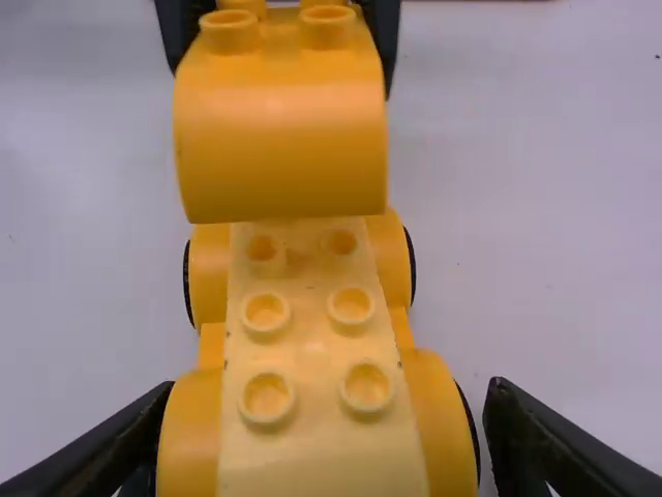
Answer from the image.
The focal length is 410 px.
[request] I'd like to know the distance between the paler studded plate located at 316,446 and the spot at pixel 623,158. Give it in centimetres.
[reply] 20.5 cm.
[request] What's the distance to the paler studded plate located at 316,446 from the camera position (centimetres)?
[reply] 5.7 cm.
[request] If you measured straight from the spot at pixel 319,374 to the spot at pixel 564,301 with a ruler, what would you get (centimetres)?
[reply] 10.4 cm.
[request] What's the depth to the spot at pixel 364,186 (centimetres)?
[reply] 6.3 cm.
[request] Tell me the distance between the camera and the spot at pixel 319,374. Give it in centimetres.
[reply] 6.3 cm.
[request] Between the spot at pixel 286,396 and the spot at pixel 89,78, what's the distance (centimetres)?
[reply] 25.1 cm.
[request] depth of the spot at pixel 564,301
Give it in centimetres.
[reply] 13.2 cm.
